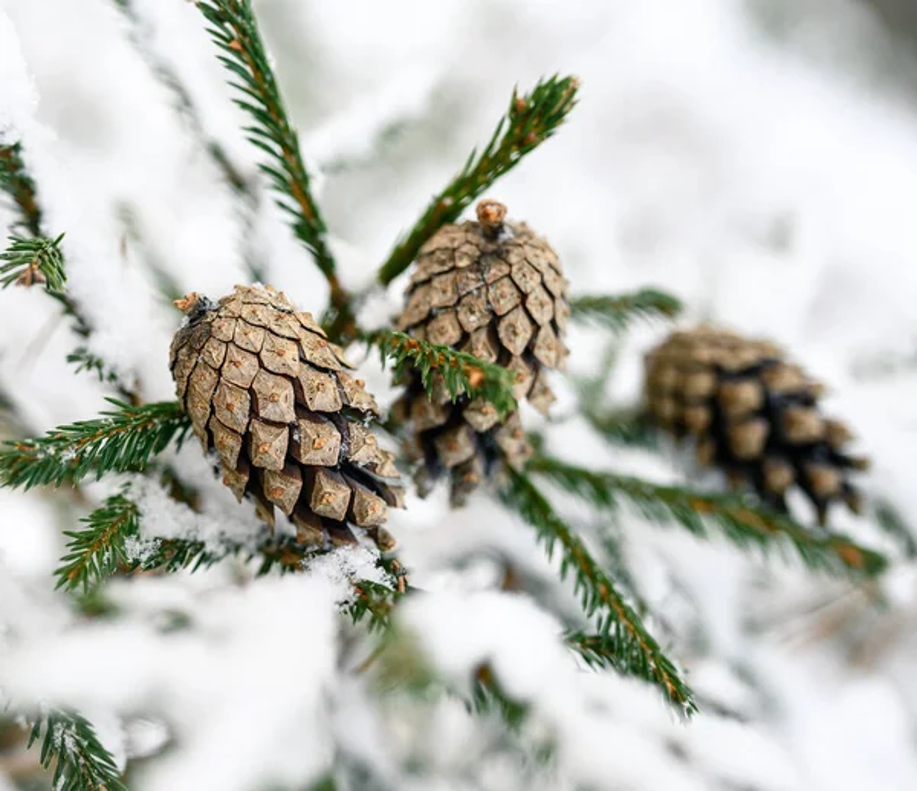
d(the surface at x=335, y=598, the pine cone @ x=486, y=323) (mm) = 46
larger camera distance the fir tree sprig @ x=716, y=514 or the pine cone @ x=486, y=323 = fir tree sprig
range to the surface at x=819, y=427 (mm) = 218
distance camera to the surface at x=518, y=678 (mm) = 167
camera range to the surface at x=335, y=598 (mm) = 146
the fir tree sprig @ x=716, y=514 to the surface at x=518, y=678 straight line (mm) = 53
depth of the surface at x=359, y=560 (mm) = 144
